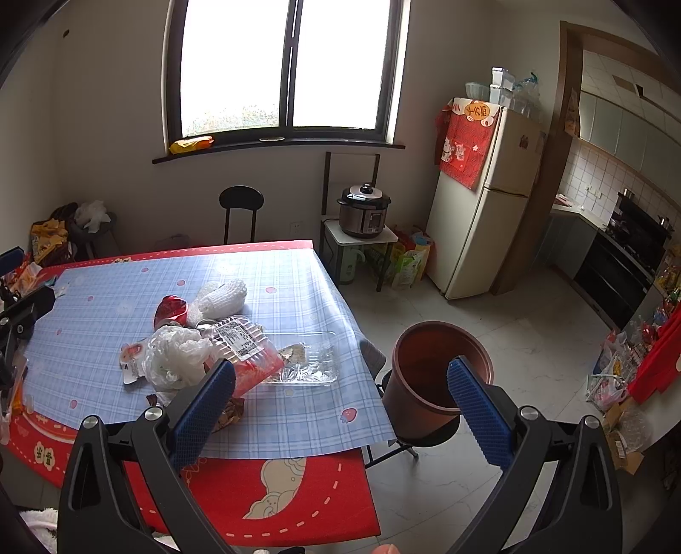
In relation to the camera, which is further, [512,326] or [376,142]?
[512,326]

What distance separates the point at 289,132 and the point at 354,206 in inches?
25.55

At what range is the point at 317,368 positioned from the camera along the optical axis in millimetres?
469

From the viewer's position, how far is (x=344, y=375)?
452mm

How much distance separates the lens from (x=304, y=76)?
48.01 inches

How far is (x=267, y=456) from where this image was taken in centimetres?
34.3

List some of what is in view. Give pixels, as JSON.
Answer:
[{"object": "clear tray", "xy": [313, 362]}]

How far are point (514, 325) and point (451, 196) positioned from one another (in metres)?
1.078

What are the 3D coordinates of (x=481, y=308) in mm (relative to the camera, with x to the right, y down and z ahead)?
(1070, 187, 1761)

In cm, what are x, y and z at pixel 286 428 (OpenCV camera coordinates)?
(-8.9, 24.3, 38.9)

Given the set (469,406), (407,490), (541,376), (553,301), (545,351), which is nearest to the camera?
(469,406)

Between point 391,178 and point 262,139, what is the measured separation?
91.4cm

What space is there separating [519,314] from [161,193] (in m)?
2.678

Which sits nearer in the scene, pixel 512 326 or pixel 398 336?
pixel 398 336

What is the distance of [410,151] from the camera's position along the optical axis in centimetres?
161.0

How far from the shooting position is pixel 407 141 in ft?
5.126

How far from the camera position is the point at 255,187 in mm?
1455

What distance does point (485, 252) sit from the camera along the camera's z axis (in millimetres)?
1575
